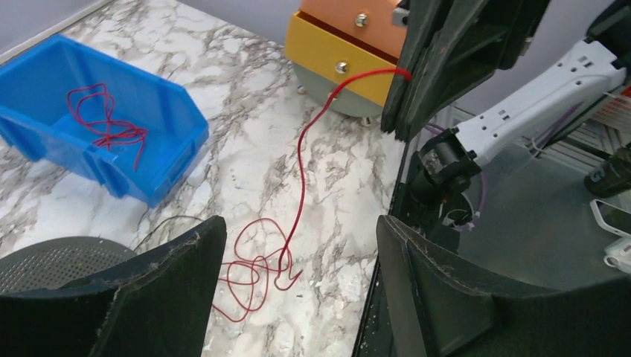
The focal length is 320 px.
From the end effector fingertips to the perforated grey spool located at (58, 260) it is 0.346 m.
